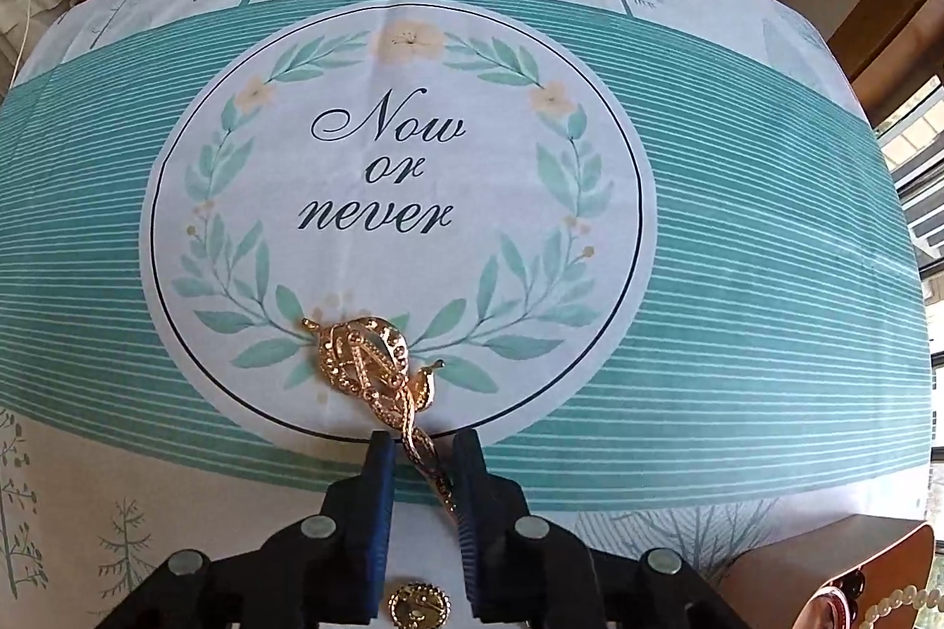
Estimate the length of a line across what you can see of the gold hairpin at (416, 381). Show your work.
Real size ≈ 2.6 cm
Edges: (376, 418), (439, 360)
Size in pixels = √((439 − 376)² + (418 − 360)²) = 86 px
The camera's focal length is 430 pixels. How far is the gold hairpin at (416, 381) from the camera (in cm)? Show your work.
Depth = focal length × real size / size in pixels = 430 × 2.6 / 86 = 13.0 cm
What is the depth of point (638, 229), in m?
0.138
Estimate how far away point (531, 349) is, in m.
0.133
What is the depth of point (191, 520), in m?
0.129
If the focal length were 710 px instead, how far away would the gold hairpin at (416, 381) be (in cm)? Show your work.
Depth = focal length × real size / size in pixels = 710 × 2.6 / 86 = 21.5 cm
